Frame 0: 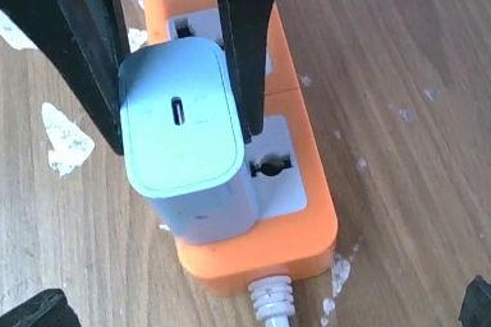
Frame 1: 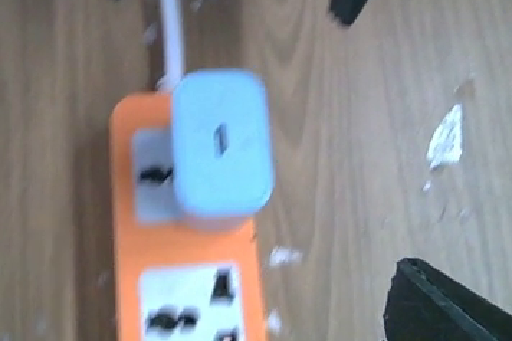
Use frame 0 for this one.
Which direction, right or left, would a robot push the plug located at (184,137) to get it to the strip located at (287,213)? Right.
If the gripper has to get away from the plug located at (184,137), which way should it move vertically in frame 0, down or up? Down.
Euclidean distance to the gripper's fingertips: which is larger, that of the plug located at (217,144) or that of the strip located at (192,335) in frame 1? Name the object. The strip.
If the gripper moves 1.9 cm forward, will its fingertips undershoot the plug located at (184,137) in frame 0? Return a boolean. True
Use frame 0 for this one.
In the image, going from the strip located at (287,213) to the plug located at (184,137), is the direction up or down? Up.
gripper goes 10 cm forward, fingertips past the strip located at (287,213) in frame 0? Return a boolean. True
